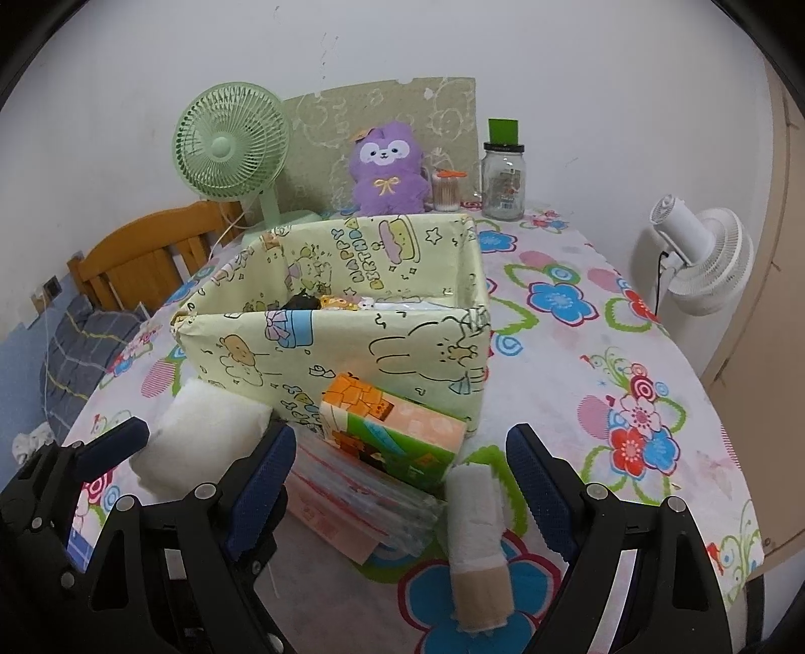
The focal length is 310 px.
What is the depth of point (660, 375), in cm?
21.0
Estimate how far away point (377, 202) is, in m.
0.509
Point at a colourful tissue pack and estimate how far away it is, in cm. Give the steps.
Location: (395, 434)
Edge pixels: (320, 405), (453, 459)
Span in pixels = sqrt((453 - 320)^2 + (459 - 405)^2) = 144 px
True span: about 7.1 cm
Distance = focal length * true span / span in pixels = 310 * 7.1 / 144 = 15.3 cm
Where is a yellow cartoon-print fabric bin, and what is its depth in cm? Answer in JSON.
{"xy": [277, 357], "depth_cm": 16.5}
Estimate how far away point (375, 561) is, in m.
0.142
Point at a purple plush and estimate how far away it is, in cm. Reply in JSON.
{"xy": [387, 160], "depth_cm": 49.2}
